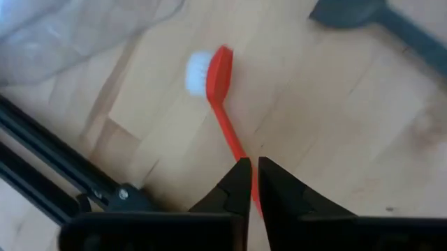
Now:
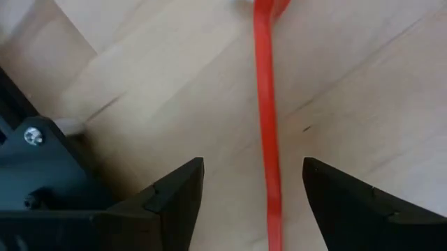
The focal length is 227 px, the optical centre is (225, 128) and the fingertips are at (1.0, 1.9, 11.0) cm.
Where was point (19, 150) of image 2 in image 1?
[117, 204]
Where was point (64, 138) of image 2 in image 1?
[139, 191]
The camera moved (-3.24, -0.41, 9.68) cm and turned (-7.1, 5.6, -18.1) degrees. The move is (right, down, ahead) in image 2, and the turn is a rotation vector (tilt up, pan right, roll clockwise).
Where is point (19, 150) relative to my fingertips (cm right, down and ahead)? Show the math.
Match in image 1: (117, 204)
Lens distortion: small
Corrected for the turn = (117, 204) rotated by (7.1, -5.6, 18.1) degrees = (77, 136)
Shift in x = 77 − 19 = 58 px
Pixels from centre = 77 − 225 = -148 px
Depth = (focal length × move right − pixels from centre × move ahead) / shift = (227 × (-3.24) − (-148) × 9.68) / 58 = (-735.48 − (-1432.64)) / 58 = 697.16 / 58 = 12.0 cm
Right of the camera ≈ -11.1 cm
Down from the camera ≈ 1.2 cm
Offset = (right, down, depth) − fingertips = (-11.1, 1.2, 12.0) − (1.0, 1.9, 11.0) = (-12.1, -0.7, 1.0) cm
Is that point where the fingertips would close? no
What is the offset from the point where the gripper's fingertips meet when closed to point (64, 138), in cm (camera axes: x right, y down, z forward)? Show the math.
Match in image 1: (139, 191)
Lens distortion: small
Corrected for the turn = (139, 191) rotated by (7.1, -5.6, 18.1) degrees = (103, 130)
Shift in x = 103 − 64 = 39 px
Pixels from centre = 103 − 225 = -122 px
Depth = (focal length × move right − pixels from centre × move ahead) / shift = (227 × (-3.24) − (-122) × 9.68) / 39 = (-735.48 − (-1180.96)) / 39 = 445.48 / 39 = 11.4 cm
Right of the camera = (x − centre x) × depth / focal length = (64 − 225) × 11.4 / 227 = -8.1 cm
Down from the camera = (y − centre y) × depth / focal length = (138 − 128) × 11.4 / 227 = 0.5 cm
Offset = (right, down, depth) − fingertips = (-8.1, 0.5, 11.4) − (1.0, 1.9, 11.0) = (-9.1, -1.4, 0.4) cm
Is that point where the fingertips would close? no
